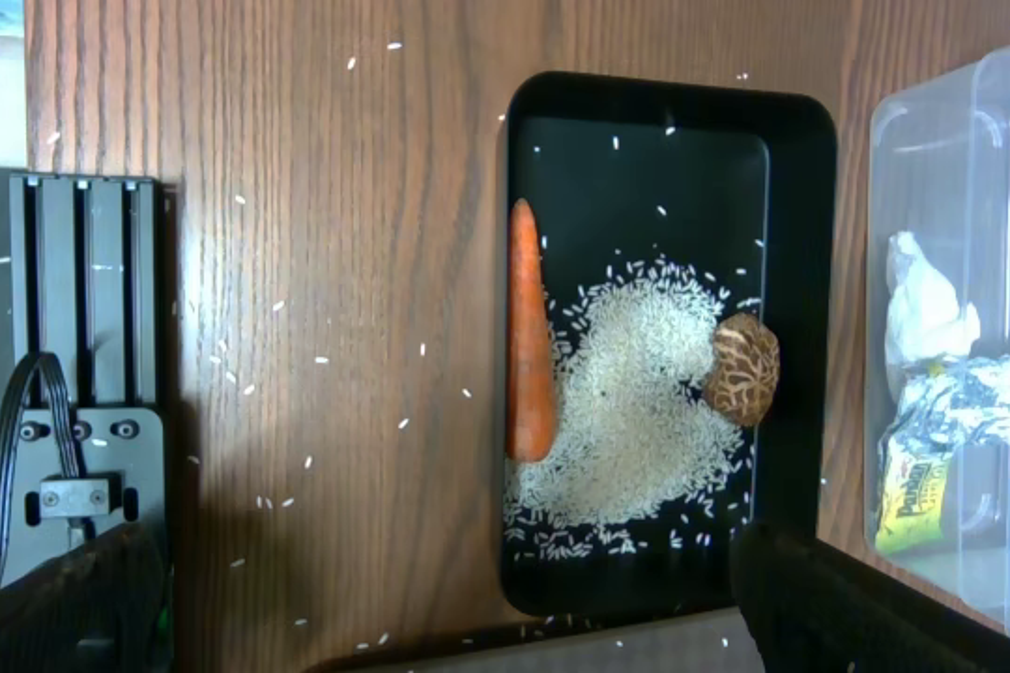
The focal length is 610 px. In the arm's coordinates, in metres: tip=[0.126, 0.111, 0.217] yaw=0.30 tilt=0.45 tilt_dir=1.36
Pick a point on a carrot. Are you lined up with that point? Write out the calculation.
Carrot: at (532, 389)
Spot straight below the gripper: (345, 372)
Gap right in the picture ~ 0.092 m
Gap up in the picture ~ -0.007 m
Picture right, in the arm's axes = (cos(yaw), sin(yaw)) = (cos(0.30), sin(0.30)) = (0.955, 0.296)
Picture up, in the arm's axes = (-sin(yaw), cos(yaw)) = (-0.296, 0.955)
Move = gap right * picture right + gap up * picture up = 0.092 * (0.955, 0.296) + (-0.007) * (-0.296, 0.955) = (0.090, 0.021) m
New position = tip + move = (0.126, 0.111) + (0.090, 0.021) = (0.216, 0.132) m
Length of the move = sqrt(0.090**2 + 0.021**2) = 0.092 m
Lined up (within 0.02 m)? 0.092 >= 0.02, so no
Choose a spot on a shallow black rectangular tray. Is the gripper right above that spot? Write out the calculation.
Shallow black rectangular tray: at (735, 174)
Spot straight below the gripper: (345, 372)
Gap right in the picture ~ 0.223 m
Gap up in the picture ~ 0.113 m
Picture right, in the arm's axes = (cos(yaw), sin(yaw)) = (cos(0.30), sin(0.30)) = (0.955, 0.296)
Picture up, in the arm's axes = (-sin(yaw), cos(yaw)) = (-0.296, 0.955)
Move = gap right * picture right + gap up * picture up = 0.223 * (0.955, 0.296) + 0.113 * (-0.296, 0.955) = (0.180, 0.174) m
New position = tip + move = (0.126, 0.111) + (0.180, 0.174) = (0.306, 0.285) m
Length of the move = sqrt(0.180**2 + 0.174**2) = 0.250 m
Lined up (within 0.02 m)? 0.250 >= 0.02, so no
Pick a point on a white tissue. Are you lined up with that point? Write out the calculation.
White tissue: at (932, 329)
Spot straight below the gripper: (345, 372)
Gap right in the picture ~ 0.347 m
Gap up in the picture ~ 0.023 m
Picture right, in the arm's axes = (cos(yaw), sin(yaw)) = (cos(0.30), sin(0.30)) = (0.955, 0.296)
Picture up, in the arm's axes = (-sin(yaw), cos(yaw)) = (-0.296, 0.955)
Move = gap right * picture right + gap up * picture up = 0.347 * (0.955, 0.296) + 0.023 * (-0.296, 0.955) = (0.325, 0.125) m
New position = tip + move = (0.126, 0.111) + (0.325, 0.125) = (0.451, 0.236) m
Length of the move = sqrt(0.325**2 + 0.125**2) = 0.348 m
Lined up (within 0.02 m)? 0.348 >= 0.02, so no
